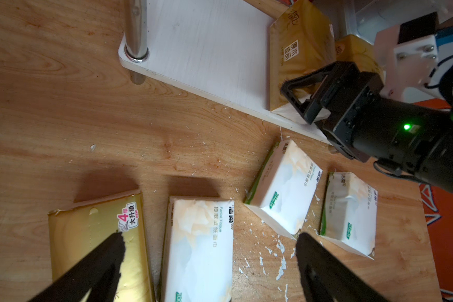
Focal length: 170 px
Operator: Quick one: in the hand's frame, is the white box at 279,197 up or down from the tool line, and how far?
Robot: Down 11.0 centimeters.
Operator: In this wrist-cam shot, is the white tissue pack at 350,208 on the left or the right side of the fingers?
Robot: Right.
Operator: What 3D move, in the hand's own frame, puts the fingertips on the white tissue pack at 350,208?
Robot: Right 27.6 centimeters / down 16.8 centimeters / forward 18.2 centimeters.
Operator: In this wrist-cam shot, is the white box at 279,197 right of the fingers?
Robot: Yep.
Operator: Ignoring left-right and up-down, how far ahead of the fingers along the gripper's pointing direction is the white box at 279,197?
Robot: 14.8 centimeters.
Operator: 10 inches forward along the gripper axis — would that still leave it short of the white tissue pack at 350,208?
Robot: Nope.
